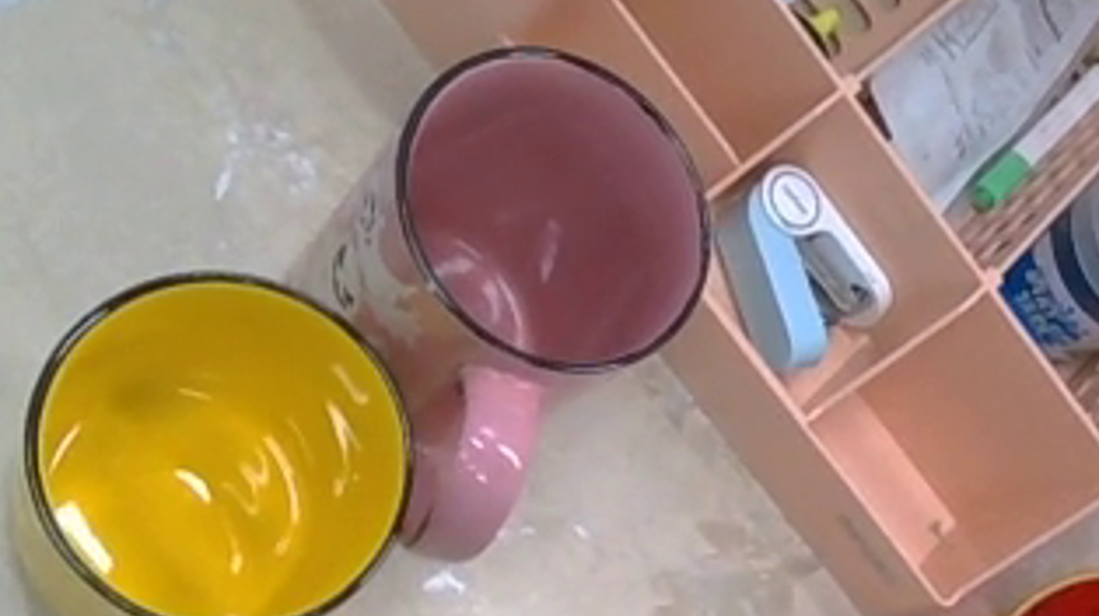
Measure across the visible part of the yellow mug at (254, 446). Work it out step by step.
Real span ~ 9.0 cm
Edge pixels: (16, 501), (405, 412)
Apparent span = sqrt((405 - 16)**2 + (501 - 412)**2) = 399 px
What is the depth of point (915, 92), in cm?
54.3
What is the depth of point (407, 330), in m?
0.34
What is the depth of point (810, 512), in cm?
48.8
